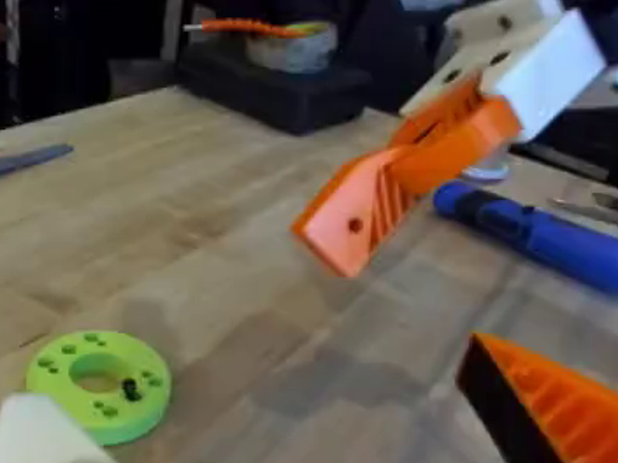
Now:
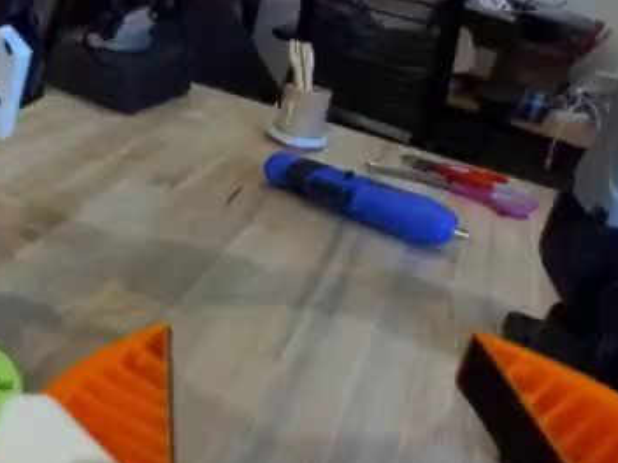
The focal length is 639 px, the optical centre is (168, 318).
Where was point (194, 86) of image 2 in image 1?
[367, 111]
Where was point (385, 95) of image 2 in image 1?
[581, 128]
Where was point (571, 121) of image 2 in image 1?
out of view
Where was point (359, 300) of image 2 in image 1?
[526, 343]
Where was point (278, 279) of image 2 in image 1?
[437, 312]
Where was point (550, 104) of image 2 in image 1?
out of view
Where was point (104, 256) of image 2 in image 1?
[259, 272]
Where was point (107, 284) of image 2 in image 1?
[260, 299]
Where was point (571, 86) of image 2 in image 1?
out of view
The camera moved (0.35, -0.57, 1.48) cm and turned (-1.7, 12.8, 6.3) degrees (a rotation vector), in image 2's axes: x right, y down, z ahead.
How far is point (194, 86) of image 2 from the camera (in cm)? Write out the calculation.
Match in image 1: (367, 111)
Lens distortion: small
With the camera's turn undone = (367, 111) rotated by (1.7, -12.8, -6.3) degrees = (196, 86)
Shift in x = 196 - 194 = 2 px, too small to triangulate
Estimated depth ≈ 96.1 cm
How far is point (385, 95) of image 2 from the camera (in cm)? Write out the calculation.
Match in image 1: (581, 128)
Lens distortion: small
With the camera's turn undone = (581, 128) rotated by (1.7, -12.8, -6.3) degrees = (383, 95)
Shift in x = 383 - 385 = -2 px, too small to triangulate
Estimated depth ≈ 157.6 cm
